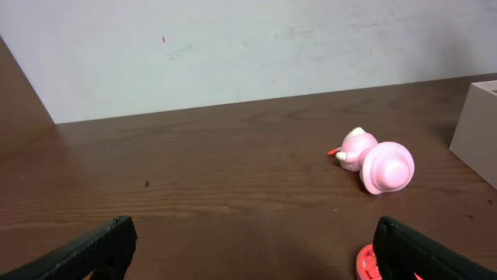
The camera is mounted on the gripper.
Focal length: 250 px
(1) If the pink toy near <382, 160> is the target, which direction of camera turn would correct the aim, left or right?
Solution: right
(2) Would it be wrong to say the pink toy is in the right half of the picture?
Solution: no
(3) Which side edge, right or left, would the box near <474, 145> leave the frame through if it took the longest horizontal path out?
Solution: left
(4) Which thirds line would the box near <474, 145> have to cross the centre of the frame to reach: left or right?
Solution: left
